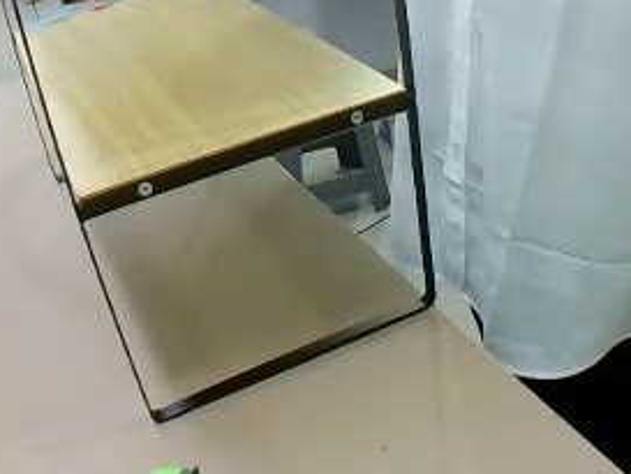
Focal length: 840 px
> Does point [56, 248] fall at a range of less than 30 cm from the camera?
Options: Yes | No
No
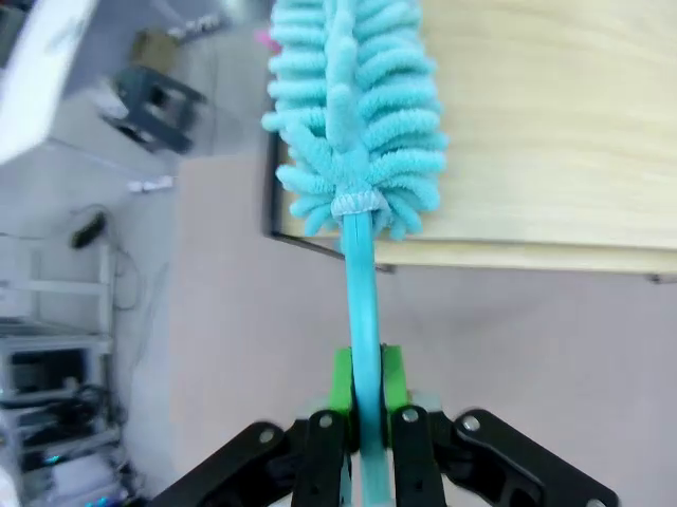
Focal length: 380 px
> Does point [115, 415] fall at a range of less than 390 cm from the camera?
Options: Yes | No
Yes
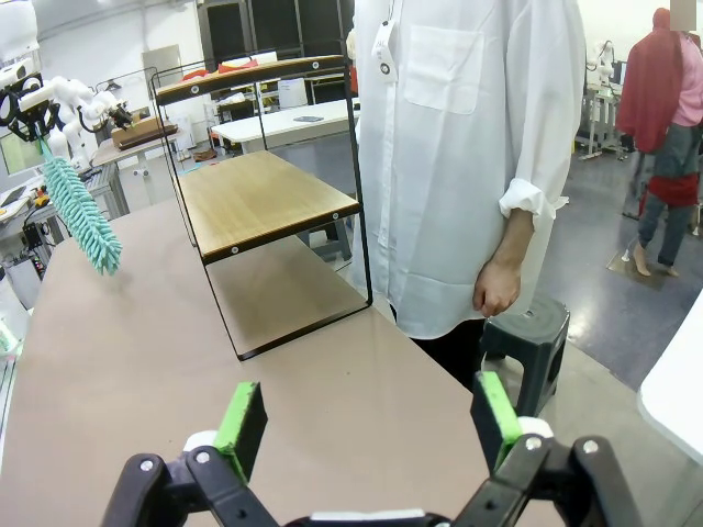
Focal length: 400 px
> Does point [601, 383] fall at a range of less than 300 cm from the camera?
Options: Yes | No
Yes
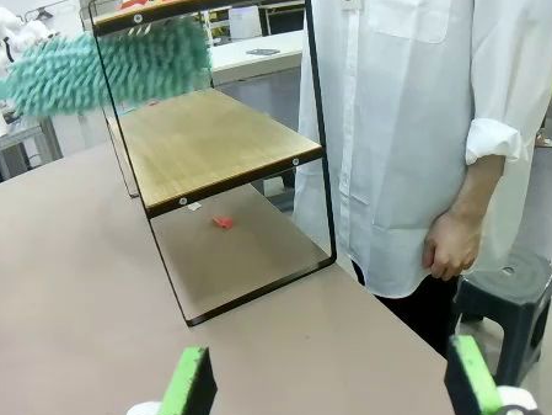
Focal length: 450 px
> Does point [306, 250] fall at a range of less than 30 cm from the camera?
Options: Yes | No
No
